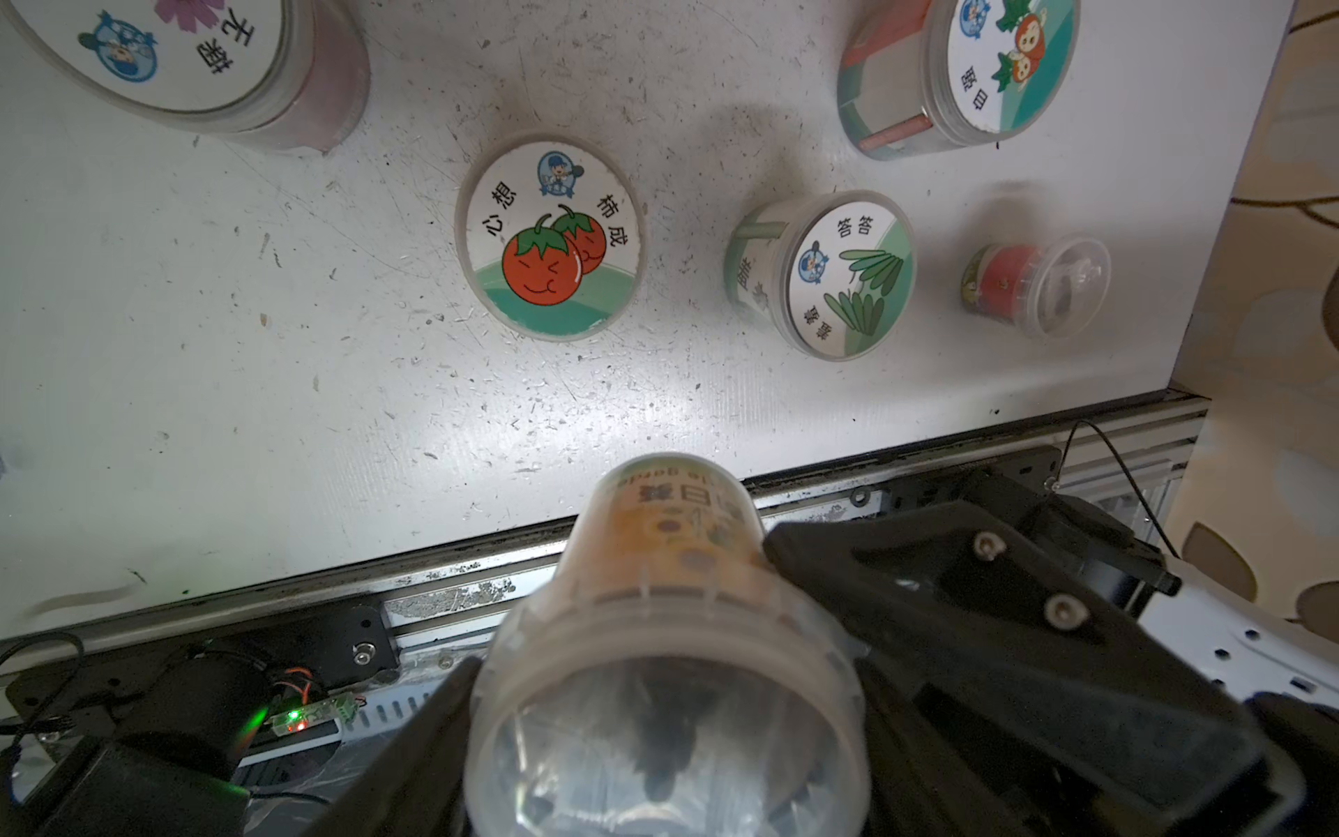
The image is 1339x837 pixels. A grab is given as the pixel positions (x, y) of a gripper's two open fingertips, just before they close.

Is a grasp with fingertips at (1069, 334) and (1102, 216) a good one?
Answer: No

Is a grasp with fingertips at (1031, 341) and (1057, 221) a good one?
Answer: Yes

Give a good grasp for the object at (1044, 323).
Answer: [[1007, 347], [1050, 218]]

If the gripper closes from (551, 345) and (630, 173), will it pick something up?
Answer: Yes

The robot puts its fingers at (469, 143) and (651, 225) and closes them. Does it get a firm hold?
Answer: Yes

